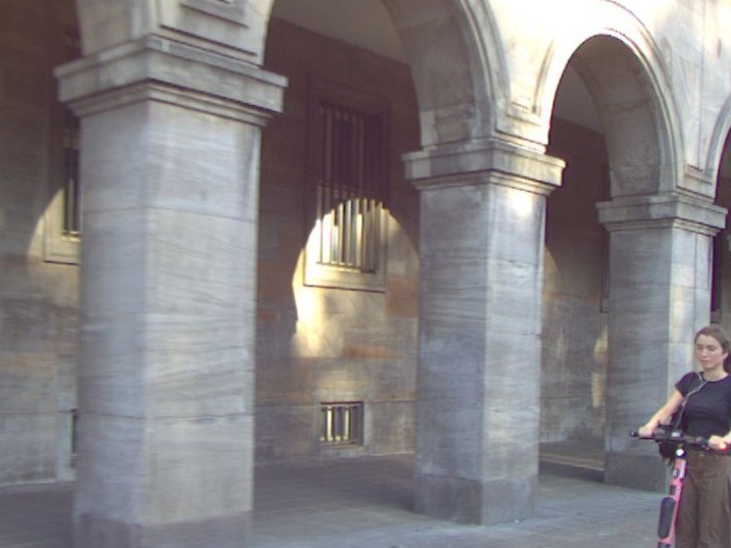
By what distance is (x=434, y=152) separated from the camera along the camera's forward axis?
8929 millimetres

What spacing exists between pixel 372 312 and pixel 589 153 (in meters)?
6.12

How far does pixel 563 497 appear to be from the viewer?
10137mm

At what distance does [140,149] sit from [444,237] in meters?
3.65

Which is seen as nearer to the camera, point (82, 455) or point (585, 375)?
point (82, 455)

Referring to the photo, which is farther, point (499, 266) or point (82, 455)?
point (499, 266)

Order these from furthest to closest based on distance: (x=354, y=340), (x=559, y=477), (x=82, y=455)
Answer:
(x=354, y=340)
(x=559, y=477)
(x=82, y=455)

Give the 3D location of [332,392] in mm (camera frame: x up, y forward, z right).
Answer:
(-1382, 12279, -420)

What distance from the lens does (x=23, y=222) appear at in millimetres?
9022

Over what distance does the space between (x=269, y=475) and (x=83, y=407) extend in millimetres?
4335

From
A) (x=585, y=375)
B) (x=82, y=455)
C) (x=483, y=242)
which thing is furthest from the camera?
(x=585, y=375)

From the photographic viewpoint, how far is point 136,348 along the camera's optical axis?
5857mm

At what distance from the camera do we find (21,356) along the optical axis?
29.4 feet

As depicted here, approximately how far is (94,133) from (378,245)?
7.04 m

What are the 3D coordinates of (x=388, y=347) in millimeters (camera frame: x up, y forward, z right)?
(-918, 13149, 268)

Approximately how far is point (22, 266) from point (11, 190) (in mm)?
676

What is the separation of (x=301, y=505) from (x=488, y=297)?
2.33m

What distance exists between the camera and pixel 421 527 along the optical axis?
26.3 feet

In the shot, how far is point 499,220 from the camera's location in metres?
8.78

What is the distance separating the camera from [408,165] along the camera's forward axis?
910 centimetres

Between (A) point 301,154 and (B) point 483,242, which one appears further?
(A) point 301,154

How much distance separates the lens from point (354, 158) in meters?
13.2

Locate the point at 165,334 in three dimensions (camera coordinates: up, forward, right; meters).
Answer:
(-0.34, 5.89, -1.18)
